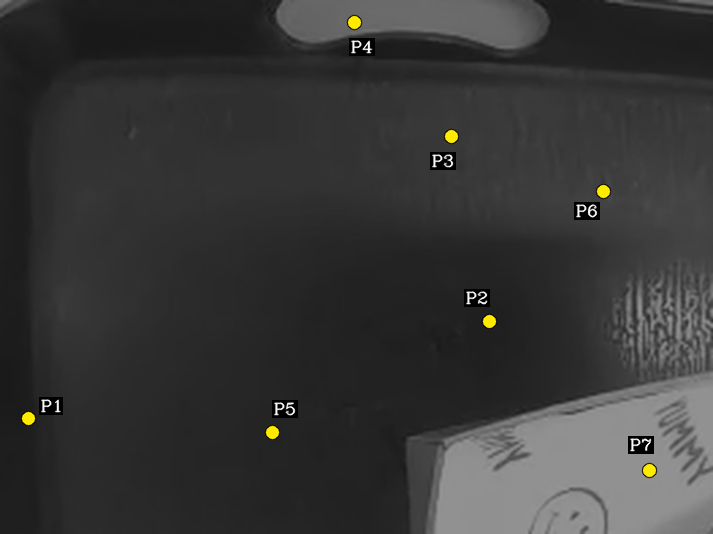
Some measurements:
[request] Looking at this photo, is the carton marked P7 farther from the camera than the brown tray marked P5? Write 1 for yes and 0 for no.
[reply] 0
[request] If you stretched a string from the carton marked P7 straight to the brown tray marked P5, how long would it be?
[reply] 18.6 centimetres
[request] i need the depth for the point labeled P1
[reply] 32.2 centimetres
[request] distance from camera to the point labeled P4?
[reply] 31.8 centimetres
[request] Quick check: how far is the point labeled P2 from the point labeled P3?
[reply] 6.2 centimetres
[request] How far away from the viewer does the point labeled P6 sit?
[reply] 31.8 centimetres
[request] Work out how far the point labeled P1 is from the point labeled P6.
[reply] 20.9 centimetres
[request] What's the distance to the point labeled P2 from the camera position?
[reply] 32.0 centimetres
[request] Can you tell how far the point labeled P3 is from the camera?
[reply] 31.9 centimetres
